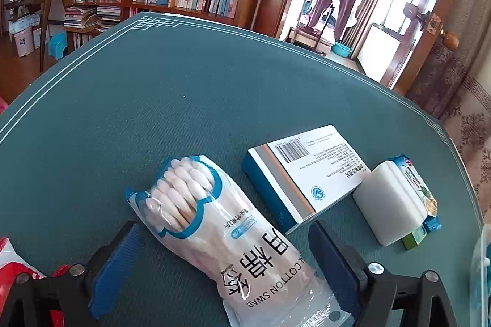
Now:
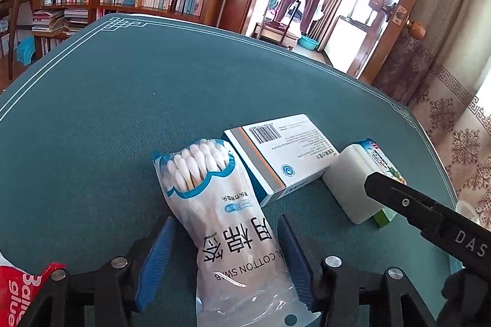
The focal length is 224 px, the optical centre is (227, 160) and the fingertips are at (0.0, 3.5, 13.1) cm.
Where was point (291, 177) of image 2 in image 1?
[321, 201]
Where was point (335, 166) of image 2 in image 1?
[367, 184]
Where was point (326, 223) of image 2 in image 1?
[355, 244]
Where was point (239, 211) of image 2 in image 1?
[246, 233]
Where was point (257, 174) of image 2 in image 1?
[285, 200]
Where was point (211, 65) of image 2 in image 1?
[242, 68]
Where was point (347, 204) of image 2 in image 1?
[376, 224]
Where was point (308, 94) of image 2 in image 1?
[340, 103]
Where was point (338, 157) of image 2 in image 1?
[370, 175]
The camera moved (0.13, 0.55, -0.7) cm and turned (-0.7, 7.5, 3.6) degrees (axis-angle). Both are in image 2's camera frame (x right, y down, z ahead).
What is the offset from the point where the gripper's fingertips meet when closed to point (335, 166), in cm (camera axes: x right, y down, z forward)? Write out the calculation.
Match in image 1: (367, 184)
Lens distortion: too large to triangulate
Depth ≈ 17.9 cm
Right of the camera ≈ 9.4 cm
Down from the camera ≈ 0.5 cm
Offset = (right, down, depth) - fingertips = (9.4, 0.5, 17.9) - (0.0, 3.5, 13.1) = (9.4, -3.0, 4.8) cm
Between the fingers? no
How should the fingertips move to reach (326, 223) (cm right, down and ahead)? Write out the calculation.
Match in image 1: (355, 244)
Lens distortion: too large to triangulate
Depth ≈ 16.9 cm
Right of the camera ≈ 8.3 cm
Down from the camera ≈ 5.3 cm
Offset = (right, down, depth) - fingertips = (8.3, 5.3, 16.9) - (0.0, 3.5, 13.1) = (8.3, 1.8, 3.8) cm
Between the fingers? no
